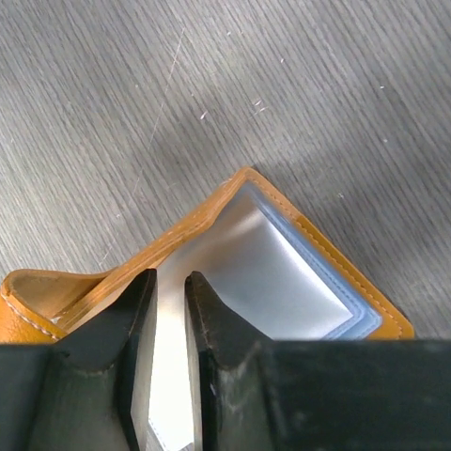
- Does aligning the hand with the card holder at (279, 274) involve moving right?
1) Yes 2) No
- 1
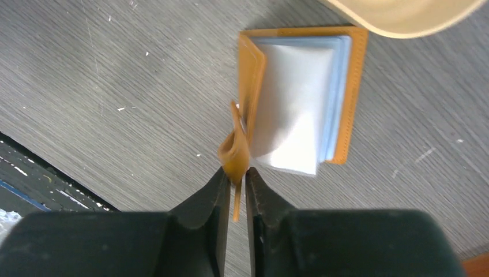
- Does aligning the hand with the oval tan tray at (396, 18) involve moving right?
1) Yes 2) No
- 1
